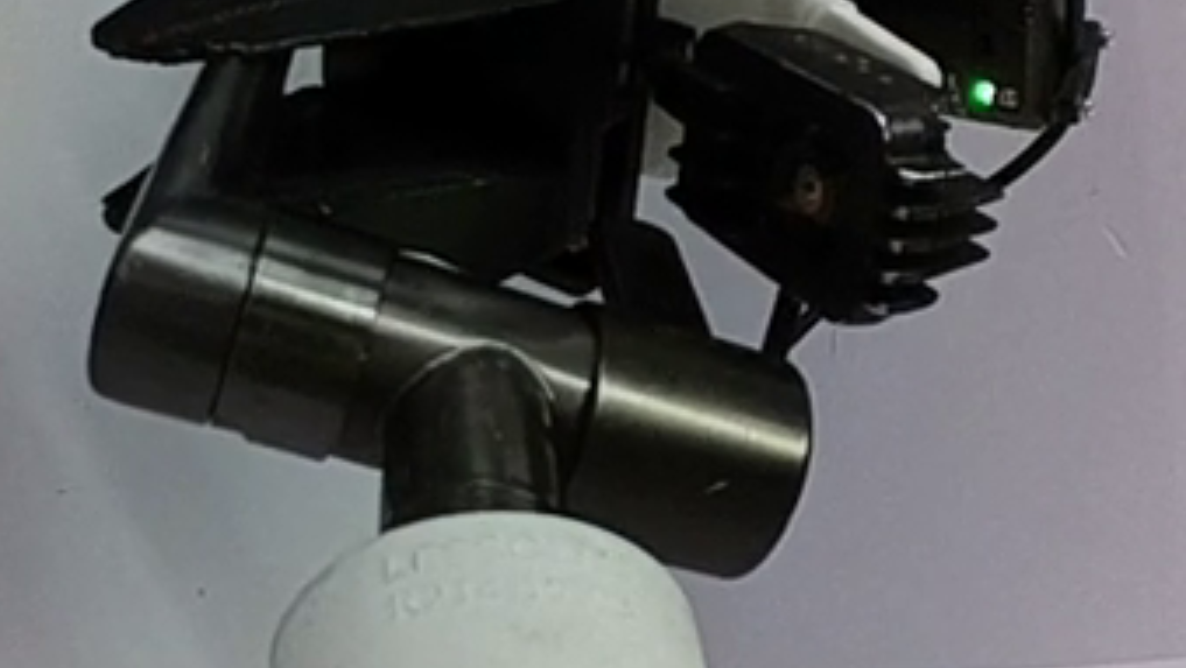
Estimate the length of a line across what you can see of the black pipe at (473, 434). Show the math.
Actual size ≈ 1.8 cm
Edge pixels: (384, 444), (551, 426)
Size in the image = √((551 - 384)² + (444 - 426)²) = 168 px
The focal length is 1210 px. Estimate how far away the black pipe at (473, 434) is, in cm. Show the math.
Distance = focal length × actual size / size in the image = 1210 × 1.8 / 168 = 13.0 cm
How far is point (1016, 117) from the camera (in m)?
0.248
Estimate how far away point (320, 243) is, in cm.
13.7
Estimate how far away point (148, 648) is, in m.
0.532
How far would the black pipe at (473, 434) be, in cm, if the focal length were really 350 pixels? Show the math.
Distance = focal length × actual size / size in the image = 350 × 1.8 / 168 = 3.8 cm
